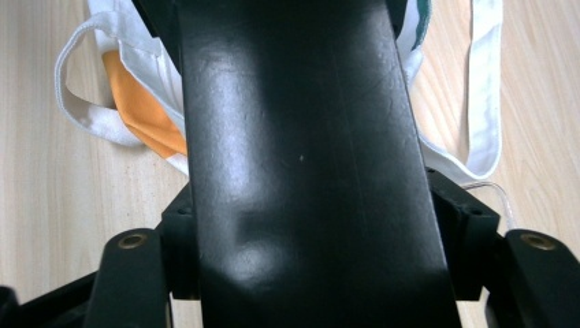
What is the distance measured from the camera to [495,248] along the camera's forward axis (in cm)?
7.1

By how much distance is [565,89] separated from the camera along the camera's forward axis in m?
0.285

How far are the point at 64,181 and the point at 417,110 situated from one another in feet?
0.938

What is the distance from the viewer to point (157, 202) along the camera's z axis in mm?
218

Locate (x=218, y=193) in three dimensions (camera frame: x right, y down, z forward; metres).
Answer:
(-0.015, 0.006, 0.061)

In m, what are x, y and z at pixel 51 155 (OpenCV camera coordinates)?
(-0.175, -0.006, 0.217)

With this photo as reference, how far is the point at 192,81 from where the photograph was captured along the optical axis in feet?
0.213

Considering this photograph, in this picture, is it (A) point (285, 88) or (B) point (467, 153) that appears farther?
(B) point (467, 153)

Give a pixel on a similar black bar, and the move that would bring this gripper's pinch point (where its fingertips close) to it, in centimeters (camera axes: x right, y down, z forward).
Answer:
[301,137], offset (-0.6, -1.2, -4.9)

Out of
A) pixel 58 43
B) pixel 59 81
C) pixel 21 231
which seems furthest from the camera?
pixel 58 43

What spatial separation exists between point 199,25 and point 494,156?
0.785ft

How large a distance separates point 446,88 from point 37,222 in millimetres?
343

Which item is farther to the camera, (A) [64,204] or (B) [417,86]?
(B) [417,86]

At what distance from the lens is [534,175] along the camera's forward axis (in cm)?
26.0

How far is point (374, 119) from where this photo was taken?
0.213 ft

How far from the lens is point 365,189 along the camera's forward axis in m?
0.062

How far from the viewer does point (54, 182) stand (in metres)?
0.213

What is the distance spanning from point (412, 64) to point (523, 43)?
0.709 ft
